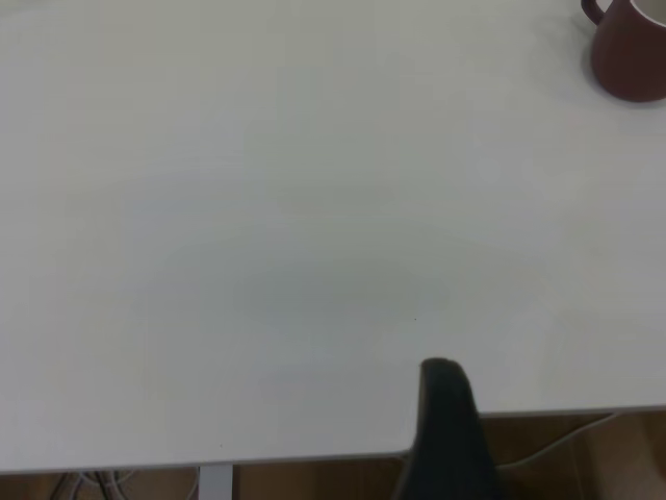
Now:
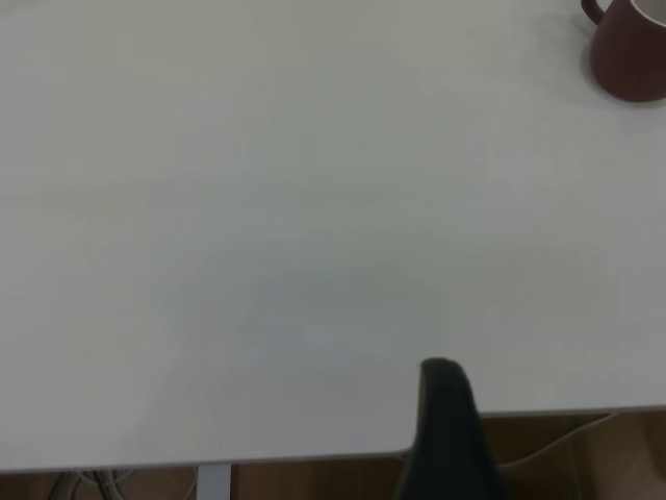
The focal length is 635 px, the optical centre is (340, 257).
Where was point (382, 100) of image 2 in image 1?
[382, 101]
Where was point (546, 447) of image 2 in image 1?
[548, 448]
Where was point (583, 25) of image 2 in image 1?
[582, 25]
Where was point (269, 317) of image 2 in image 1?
[269, 317]
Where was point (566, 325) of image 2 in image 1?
[566, 325]
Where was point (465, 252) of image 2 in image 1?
[465, 253]
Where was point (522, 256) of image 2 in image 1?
[523, 257]
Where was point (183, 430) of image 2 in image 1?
[183, 431]
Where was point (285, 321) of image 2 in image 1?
[285, 321]
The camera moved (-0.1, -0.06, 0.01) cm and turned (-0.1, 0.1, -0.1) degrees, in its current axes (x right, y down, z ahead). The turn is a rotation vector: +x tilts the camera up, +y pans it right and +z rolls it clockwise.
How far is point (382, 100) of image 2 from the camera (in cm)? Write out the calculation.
In image 1: (382, 101)
Lens distortion: small
Without the rotation = (382, 101) rotated by (0.1, -0.1, 0.1) degrees = (381, 100)
Shift in x = 381 - 382 = -1 px, too small to triangulate
Depth by eye ≈ 57.2 cm
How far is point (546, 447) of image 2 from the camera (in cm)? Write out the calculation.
In image 1: (548, 448)
Lens distortion: small
Without the rotation = (548, 448) rotated by (0.1, -0.1, 0.1) degrees = (546, 447)
Shift in x = 546 - 546 = 0 px, too small to triangulate
Depth by eye ≈ 111.3 cm
